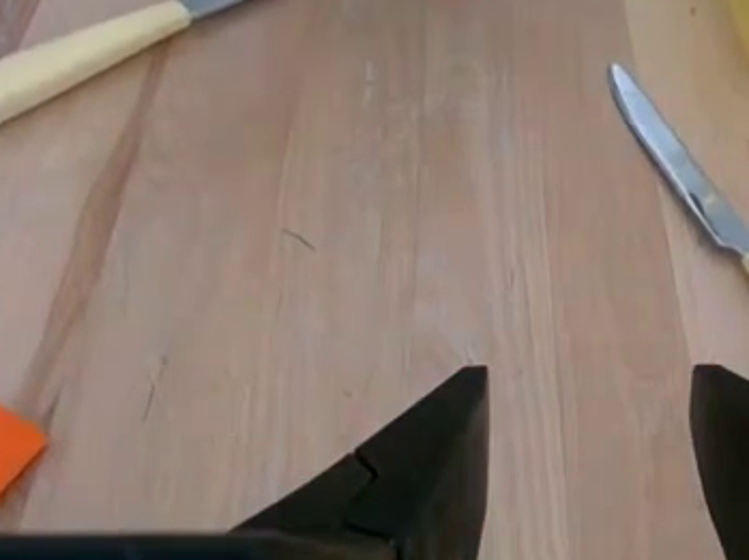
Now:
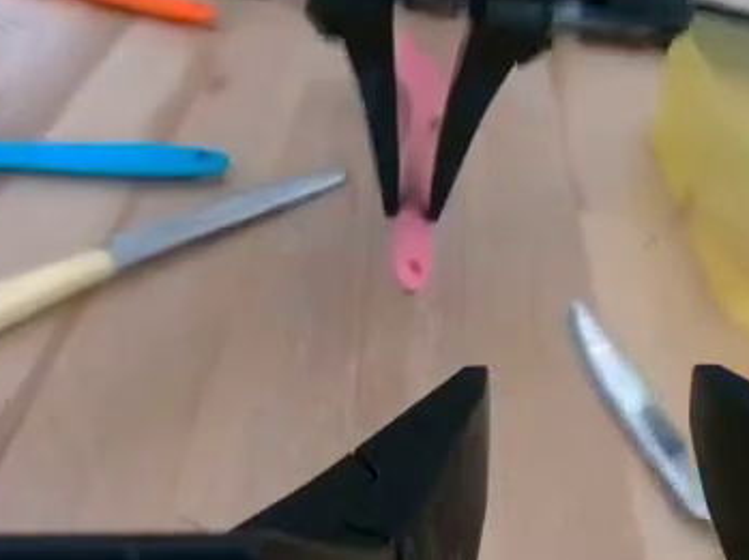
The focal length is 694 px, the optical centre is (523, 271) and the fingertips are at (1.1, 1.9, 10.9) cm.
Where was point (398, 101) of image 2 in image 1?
out of view
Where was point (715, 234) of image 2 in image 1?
out of view
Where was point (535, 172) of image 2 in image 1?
out of view
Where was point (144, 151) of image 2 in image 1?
out of view
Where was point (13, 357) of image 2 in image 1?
[116, 98]
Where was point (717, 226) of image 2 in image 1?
out of view
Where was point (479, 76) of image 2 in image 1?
out of view
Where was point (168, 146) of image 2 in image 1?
out of view
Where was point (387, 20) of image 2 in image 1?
out of view
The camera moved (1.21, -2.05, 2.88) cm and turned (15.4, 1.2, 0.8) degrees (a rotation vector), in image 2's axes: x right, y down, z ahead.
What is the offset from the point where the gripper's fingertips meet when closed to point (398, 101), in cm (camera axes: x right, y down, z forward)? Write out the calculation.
Match in image 1: out of view, so can't triangulate
Estimated depth ≈ 27.1 cm
Right of the camera = (x − centre x) × depth ÷ focal length = (398 − 523) × 27.1 ÷ 694 = -4.9 cm
Down from the camera = (y − centre y) × depth ÷ focal length = (101 − 271) × 27.1 ÷ 694 = -6.6 cm
From the fingertips = (right, down, depth) − fingertips = (-4.9, -6.6, 27.1) − (1.1, 1.9, 10.9) = (-6.0, -8.5, 16.2) cm
Between the fingers? no
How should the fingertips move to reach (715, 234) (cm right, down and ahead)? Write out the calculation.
Match in image 1: out of view, so can't triangulate
Estimated depth ≈ 32.0 cm
Right of the camera = (x − centre x) × depth ÷ focal length = (715 − 523) × 32.0 ÷ 694 = 8.9 cm
Down from the camera = (y − centre y) × depth ÷ focal length = (234 − 271) × 32.0 ÷ 694 = -1.7 cm
From the fingertips = (right, down, depth) − fingertips = (8.9, -1.7, 32.0) − (1.1, 1.9, 10.9) = (7.8, -3.6, 21.1) cm
Between the fingers? no
